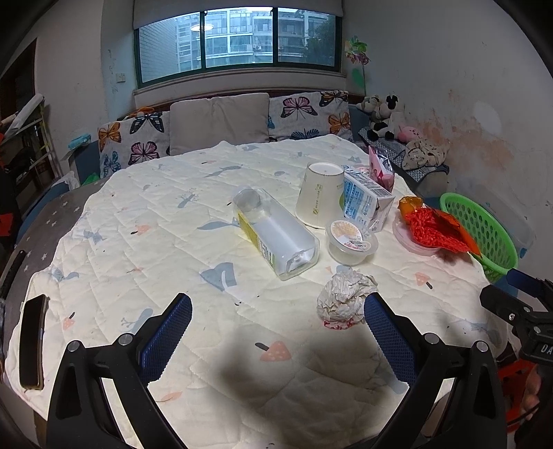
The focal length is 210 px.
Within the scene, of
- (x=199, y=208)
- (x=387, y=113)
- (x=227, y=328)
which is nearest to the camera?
(x=227, y=328)

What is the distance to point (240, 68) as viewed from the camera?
4.780 feet

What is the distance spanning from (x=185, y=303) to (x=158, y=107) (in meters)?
1.57

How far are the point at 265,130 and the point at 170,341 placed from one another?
1.22m

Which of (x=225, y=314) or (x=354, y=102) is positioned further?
(x=354, y=102)

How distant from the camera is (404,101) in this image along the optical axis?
1052 mm

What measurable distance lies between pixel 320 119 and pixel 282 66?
1.06 meters

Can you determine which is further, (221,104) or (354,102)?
(354,102)

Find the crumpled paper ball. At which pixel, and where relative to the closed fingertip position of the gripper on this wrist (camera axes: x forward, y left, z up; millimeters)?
[342, 297], offset (39, -57, -18)

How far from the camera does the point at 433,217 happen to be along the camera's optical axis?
0.25 meters

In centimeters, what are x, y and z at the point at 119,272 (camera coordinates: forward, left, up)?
(24.4, 22.6, -5.4)

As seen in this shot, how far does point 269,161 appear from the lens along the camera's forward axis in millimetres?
493

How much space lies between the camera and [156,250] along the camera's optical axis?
0.28m

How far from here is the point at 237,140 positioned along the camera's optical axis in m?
1.08

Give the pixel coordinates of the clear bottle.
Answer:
[277, 231]

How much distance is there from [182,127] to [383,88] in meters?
1.45

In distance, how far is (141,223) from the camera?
0.33 meters

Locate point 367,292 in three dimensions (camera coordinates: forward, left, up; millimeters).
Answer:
(181, -85, -54)

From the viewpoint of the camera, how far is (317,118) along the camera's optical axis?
111.6 centimetres
